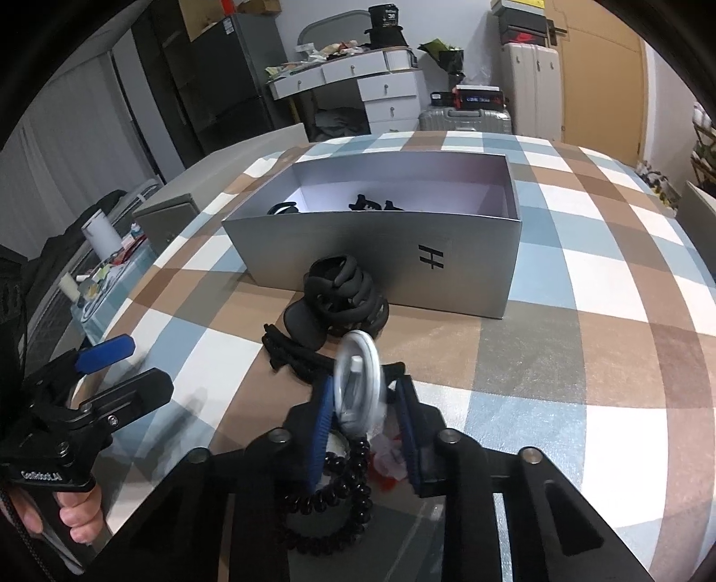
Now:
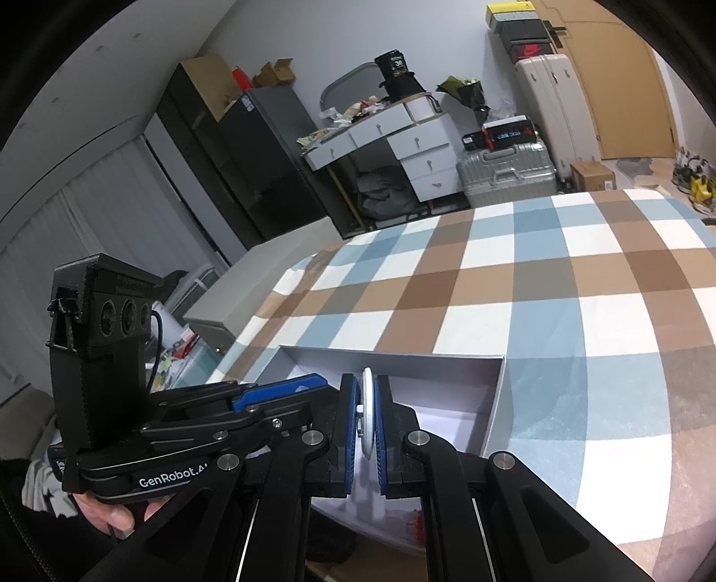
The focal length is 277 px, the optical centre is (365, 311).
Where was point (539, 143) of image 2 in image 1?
[505, 114]
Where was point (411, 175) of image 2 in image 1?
[371, 118]
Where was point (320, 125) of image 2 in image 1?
[292, 58]
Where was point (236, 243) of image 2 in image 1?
[178, 166]
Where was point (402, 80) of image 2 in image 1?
[388, 32]
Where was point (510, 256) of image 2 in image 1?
hidden
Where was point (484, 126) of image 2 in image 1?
[457, 88]
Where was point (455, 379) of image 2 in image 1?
[463, 178]
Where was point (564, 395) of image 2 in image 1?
[537, 224]
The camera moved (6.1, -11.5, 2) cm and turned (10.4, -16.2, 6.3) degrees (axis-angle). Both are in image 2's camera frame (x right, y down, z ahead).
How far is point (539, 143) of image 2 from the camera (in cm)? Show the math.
Match in image 1: (505, 114)
Lens distortion: too large to triangulate
Depth: about 88.0 cm
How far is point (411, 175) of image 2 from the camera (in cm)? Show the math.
Match in image 1: (371, 118)
Lens distortion: too large to triangulate
Depth: about 152.0 cm
